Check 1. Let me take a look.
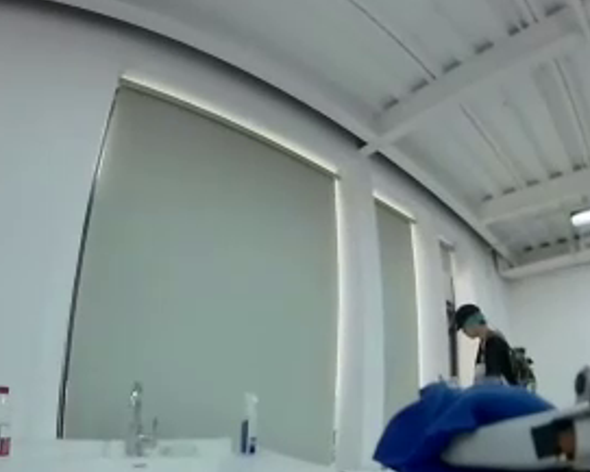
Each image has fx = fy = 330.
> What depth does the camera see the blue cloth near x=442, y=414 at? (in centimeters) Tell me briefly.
About 19 centimetres from the camera.
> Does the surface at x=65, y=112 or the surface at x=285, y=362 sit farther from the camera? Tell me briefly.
The surface at x=285, y=362 is more distant.
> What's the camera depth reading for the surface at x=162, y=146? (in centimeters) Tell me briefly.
I'd say 161 centimetres.
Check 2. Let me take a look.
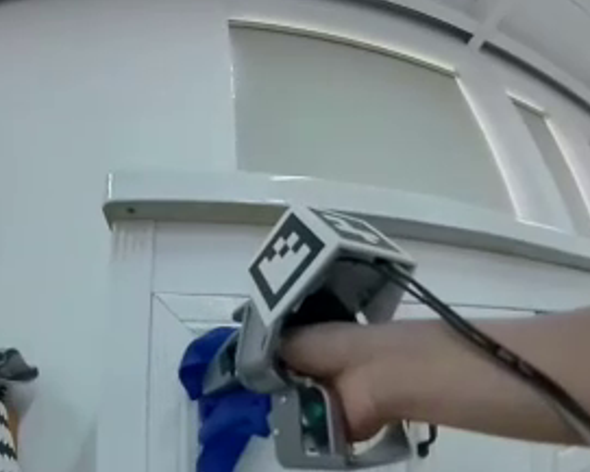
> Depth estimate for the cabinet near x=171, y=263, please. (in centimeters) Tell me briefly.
The cabinet near x=171, y=263 sits about 34 centimetres away.
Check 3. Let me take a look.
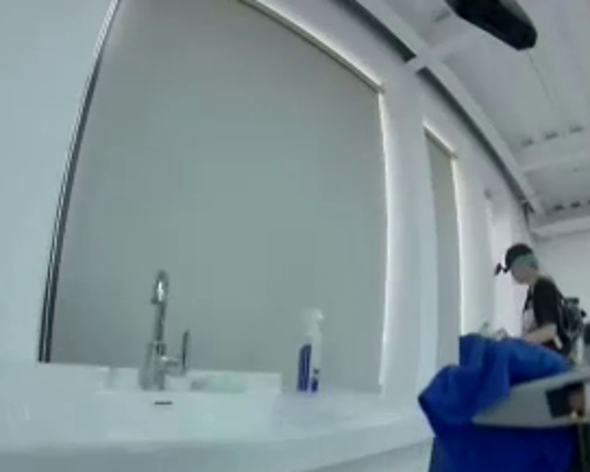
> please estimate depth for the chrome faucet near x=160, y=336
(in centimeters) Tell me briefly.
Maybe 65 centimetres.
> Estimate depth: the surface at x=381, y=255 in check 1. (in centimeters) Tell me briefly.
I'd say 257 centimetres.
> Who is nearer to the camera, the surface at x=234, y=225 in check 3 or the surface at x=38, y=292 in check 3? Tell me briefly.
It looks like the surface at x=38, y=292 in check 3 is nearer.
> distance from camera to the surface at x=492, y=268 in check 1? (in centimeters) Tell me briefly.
Depth: 404 centimetres.
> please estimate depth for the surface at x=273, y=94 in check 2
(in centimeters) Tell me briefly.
157 centimetres or so.
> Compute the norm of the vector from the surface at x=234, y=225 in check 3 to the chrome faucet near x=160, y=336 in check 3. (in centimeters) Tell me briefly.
Estimated: 58 centimetres.
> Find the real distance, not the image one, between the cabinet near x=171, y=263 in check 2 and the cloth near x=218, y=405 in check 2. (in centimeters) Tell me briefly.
It's about 17 centimetres.
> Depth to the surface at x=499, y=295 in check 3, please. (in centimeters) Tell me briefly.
Maybe 298 centimetres.
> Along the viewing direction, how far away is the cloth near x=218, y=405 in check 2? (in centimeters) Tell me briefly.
24 centimetres or so.
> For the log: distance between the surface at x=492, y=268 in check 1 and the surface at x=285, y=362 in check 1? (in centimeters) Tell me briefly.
My estimate is 350 centimetres.
